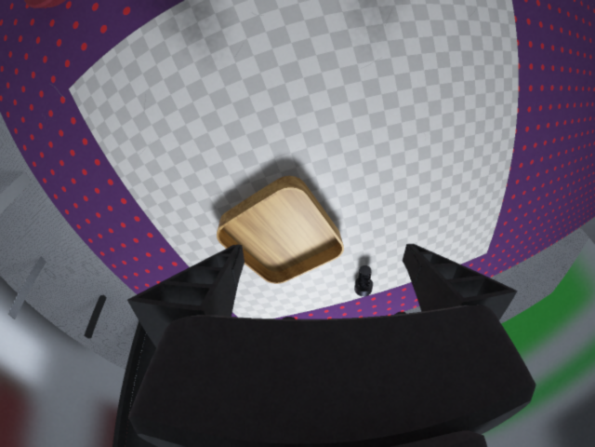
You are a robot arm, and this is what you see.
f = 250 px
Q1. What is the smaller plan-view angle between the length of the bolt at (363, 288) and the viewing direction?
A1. 3°

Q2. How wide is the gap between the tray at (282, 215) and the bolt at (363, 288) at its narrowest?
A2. 0.05m

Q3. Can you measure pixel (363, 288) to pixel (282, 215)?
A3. 0.15m

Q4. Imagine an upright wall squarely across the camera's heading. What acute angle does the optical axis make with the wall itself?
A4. 40°

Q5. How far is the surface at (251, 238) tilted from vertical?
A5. 90°

